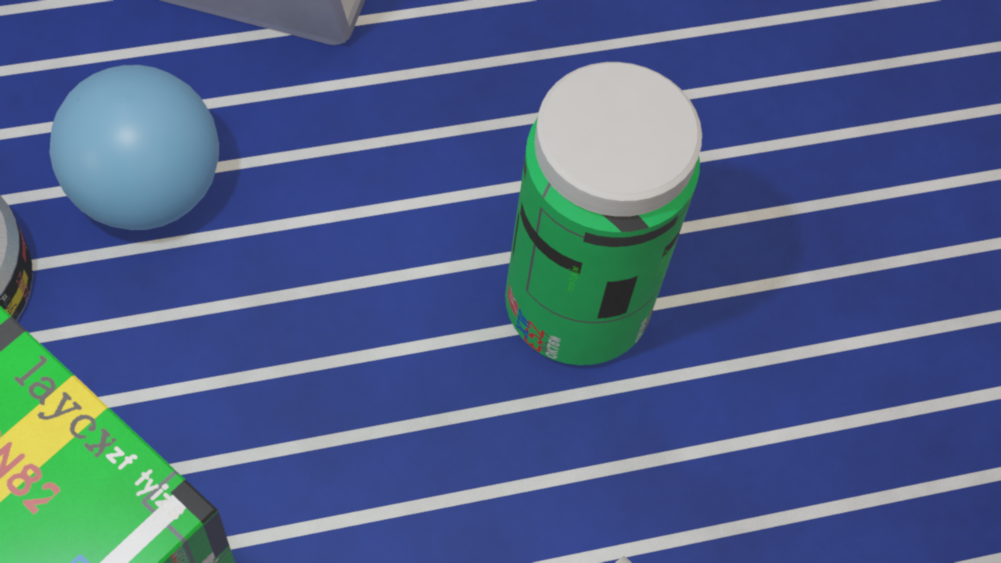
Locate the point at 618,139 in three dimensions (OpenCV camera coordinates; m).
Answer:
(0.043, -0.051, 0.532)

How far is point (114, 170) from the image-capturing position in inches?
23.99

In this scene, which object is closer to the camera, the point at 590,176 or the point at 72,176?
the point at 590,176

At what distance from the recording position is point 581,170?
525 mm

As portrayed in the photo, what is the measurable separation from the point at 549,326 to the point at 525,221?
6.1 cm

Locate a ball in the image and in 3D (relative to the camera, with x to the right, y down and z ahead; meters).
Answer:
(134,147), at (-0.152, -0.055, 0.608)

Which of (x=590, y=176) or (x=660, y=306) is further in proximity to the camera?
(x=660, y=306)

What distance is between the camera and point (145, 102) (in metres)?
0.613

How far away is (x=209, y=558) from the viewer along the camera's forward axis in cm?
40.2

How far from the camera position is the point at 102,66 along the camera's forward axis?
705 mm

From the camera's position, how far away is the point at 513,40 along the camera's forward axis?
2.388 feet

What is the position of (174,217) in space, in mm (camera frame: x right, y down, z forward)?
(-142, -28, 639)

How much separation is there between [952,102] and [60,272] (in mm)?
434

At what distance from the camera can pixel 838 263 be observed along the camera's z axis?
680 mm

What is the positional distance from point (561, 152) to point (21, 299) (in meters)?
0.257

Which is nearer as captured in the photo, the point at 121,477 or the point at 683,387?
the point at 121,477

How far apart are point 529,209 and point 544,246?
16mm

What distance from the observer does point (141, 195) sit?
2.023ft
